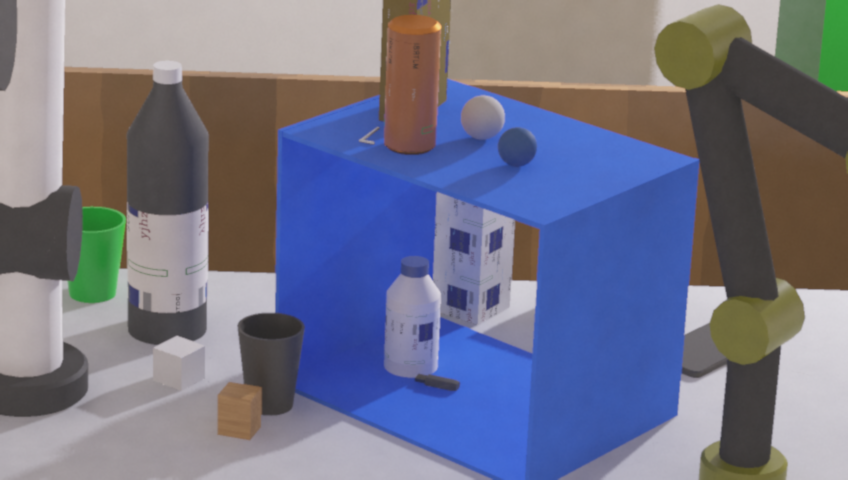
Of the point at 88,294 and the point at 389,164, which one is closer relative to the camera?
the point at 389,164

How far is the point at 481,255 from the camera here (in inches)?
116.49

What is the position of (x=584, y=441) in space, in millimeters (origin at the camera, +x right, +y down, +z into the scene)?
(162, 204, 2675)

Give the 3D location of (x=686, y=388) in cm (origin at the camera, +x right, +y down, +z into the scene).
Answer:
(28.4, 16.1, 286.2)

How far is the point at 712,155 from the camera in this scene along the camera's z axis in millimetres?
2530

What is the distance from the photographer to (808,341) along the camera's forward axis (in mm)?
2987

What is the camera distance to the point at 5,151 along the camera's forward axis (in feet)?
8.766

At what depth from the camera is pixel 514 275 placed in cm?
349.2

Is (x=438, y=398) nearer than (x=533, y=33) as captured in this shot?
Yes

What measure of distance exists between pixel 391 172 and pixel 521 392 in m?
0.332

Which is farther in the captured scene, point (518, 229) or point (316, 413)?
point (518, 229)

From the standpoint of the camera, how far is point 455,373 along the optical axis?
2.862m

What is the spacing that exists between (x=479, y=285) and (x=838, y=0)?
1.829 m

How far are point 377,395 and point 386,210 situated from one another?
8.43 inches

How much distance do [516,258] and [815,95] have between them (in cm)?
102.9

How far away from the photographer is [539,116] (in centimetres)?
279.0

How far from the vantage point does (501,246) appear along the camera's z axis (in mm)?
2990
